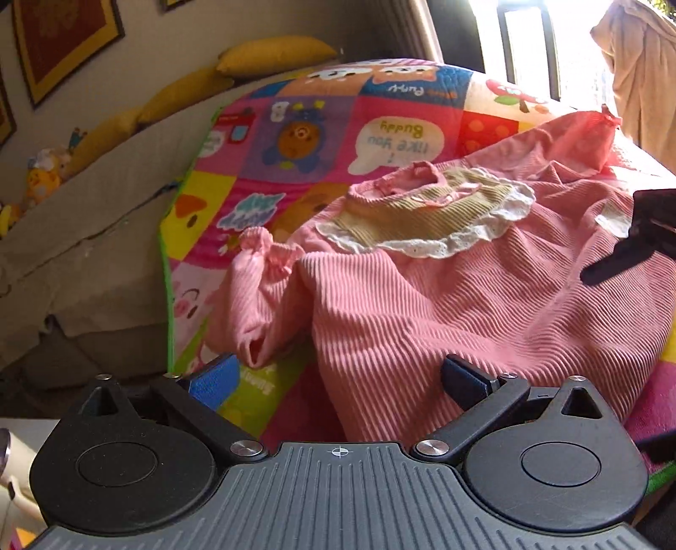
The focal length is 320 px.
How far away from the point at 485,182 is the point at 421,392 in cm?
30.3

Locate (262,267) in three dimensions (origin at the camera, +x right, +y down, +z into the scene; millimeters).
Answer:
(-69, -12, 282)

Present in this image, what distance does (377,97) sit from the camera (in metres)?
0.502

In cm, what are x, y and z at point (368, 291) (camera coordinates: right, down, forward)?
(1.9, 0.7, 19.8)

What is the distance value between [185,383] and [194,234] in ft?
1.731

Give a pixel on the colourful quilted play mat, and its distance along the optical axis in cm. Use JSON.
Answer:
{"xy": [321, 127], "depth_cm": 53.9}

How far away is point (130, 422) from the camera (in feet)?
0.204

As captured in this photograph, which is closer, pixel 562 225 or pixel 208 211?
pixel 562 225

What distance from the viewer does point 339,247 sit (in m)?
0.320

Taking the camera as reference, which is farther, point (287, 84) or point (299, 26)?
point (299, 26)

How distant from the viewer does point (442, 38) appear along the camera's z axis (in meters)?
0.833

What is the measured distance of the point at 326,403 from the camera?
20.4 cm

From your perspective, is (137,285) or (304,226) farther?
(137,285)

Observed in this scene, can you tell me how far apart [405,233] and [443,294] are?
0.298ft

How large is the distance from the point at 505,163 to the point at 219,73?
3.296ft

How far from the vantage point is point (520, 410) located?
3.10 inches

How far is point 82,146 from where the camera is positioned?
987 millimetres

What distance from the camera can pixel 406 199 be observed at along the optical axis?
1.068 ft
